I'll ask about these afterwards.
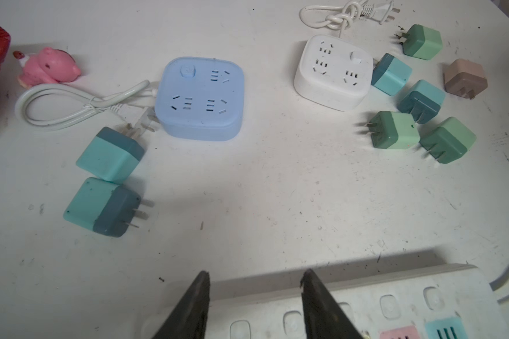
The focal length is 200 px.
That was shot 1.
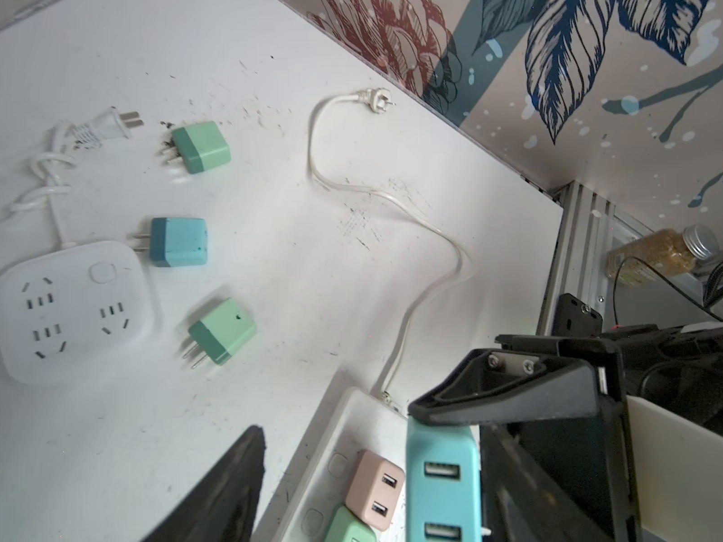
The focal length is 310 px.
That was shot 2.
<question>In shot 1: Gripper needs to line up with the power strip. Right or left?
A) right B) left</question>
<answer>A</answer>
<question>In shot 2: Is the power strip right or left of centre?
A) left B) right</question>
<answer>A</answer>
